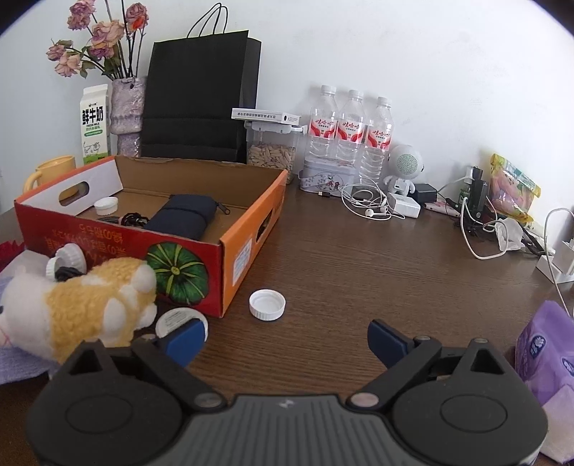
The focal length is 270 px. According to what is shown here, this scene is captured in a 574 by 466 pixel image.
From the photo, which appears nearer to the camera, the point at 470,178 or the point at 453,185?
the point at 470,178

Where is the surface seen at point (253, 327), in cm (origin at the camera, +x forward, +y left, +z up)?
(20.9, 2.7, -5.5)

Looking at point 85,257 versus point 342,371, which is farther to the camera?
point 85,257

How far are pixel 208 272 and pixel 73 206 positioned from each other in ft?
1.05

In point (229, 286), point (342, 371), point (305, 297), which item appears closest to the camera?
point (342, 371)

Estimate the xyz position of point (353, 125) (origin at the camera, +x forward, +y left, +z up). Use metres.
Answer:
(0.512, -0.142, 0.288)

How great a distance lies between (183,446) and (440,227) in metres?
0.54

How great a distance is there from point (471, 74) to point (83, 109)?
0.95 m

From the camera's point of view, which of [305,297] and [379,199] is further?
[379,199]

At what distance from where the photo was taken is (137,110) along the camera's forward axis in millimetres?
496

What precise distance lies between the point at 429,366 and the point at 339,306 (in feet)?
0.56

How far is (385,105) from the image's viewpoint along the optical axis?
488mm

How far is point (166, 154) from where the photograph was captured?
54.1 cm

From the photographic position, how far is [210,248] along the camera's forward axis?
17.3 cm

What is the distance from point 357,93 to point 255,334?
0.54m

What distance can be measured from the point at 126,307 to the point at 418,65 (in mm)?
700

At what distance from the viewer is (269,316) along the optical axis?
21.4cm

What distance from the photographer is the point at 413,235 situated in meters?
0.41

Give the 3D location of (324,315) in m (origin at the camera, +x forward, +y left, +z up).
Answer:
(0.231, -0.033, -0.050)

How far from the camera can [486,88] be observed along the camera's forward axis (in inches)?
16.65

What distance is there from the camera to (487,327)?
0.23m

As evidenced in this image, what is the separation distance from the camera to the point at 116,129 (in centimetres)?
50.2

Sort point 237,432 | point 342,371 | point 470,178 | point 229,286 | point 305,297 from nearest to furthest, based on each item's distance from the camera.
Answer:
point 237,432, point 342,371, point 229,286, point 305,297, point 470,178
